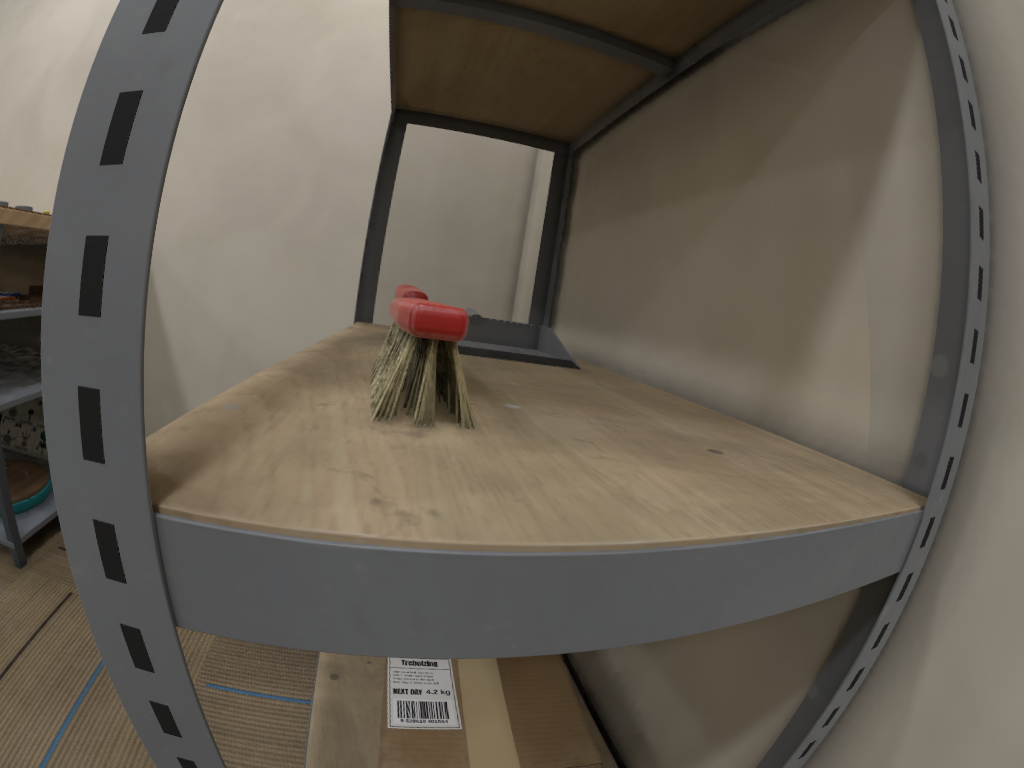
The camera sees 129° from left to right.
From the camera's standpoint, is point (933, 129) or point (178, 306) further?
point (178, 306)

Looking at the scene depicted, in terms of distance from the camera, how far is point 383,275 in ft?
4.145

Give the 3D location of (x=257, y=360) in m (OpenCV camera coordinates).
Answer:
(-0.761, -0.070, 1.217)

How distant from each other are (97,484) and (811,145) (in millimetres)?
521

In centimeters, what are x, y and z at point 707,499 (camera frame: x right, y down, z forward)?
(8.1, 4.8, 17.3)

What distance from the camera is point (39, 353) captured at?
92.9cm

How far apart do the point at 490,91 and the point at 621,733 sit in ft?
3.601

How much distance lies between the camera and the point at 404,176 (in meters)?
1.221

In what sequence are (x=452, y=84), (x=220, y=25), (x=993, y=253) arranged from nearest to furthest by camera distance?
(x=993, y=253) → (x=452, y=84) → (x=220, y=25)

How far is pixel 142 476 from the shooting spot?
0.088 meters

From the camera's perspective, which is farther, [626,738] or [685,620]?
[626,738]

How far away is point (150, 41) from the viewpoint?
0.066m

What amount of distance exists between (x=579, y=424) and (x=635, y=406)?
0.122m

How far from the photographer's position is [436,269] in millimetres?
1296

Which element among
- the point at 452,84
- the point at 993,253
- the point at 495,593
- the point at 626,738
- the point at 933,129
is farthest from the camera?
the point at 452,84

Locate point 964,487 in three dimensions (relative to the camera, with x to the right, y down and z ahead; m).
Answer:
(0.284, 0.065, 0.179)

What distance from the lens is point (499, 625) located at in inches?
4.76

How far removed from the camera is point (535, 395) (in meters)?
0.362

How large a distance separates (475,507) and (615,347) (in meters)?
0.593

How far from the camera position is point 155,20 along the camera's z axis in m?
0.065

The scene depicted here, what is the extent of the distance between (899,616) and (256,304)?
147.1 cm

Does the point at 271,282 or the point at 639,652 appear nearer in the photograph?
the point at 639,652

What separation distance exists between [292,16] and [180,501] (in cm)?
164.8
